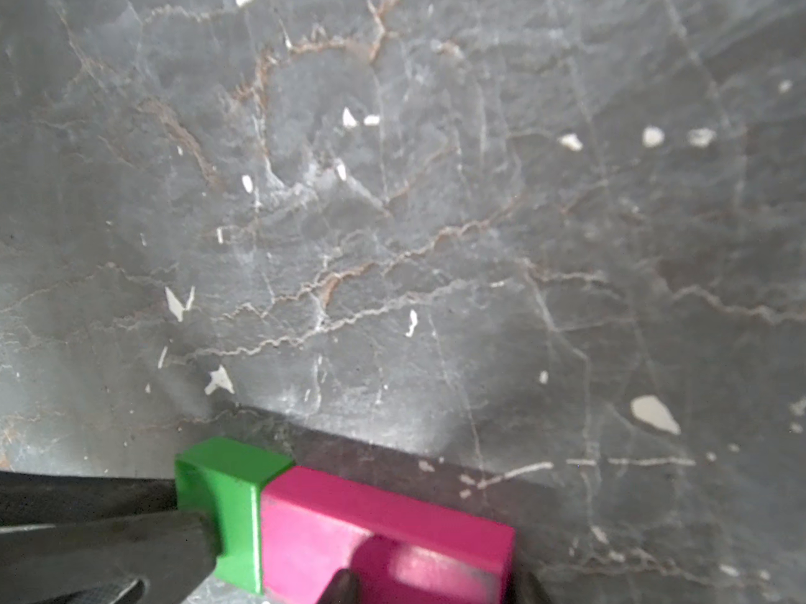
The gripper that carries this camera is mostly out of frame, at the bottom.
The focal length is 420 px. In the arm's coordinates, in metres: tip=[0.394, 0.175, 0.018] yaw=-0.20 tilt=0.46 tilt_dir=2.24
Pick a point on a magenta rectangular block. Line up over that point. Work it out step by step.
Magenta rectangular block: at (381, 524)
Where the gripper would land: (445, 587)
Error right in the picture ≈ -0.013 m
Error up in the picture ≈ 0.015 m
Picture right, in the arm's axes = (cos(yaw), sin(yaw)) = (cos(-0.20), sin(-0.20)) = (0.980, -0.199)
Picture up, in the arm's axes = (-sin(yaw), cos(yaw)) = (0.199, 0.980)
Move = error right * picture right + error up * picture up = -0.013 * (0.980, -0.199) + 0.015 * (0.199, 0.980) = (-0.010, 0.017) m
Goal = tip + move = (0.394, 0.175) + (-0.010, 0.017) = (0.384, 0.192) m
Distance to move = sqrt((-0.010)^2 + 0.017^2) = 0.01972 m
Already lined up (within 0.02 m)? 0.01972 < 0.02, so yes
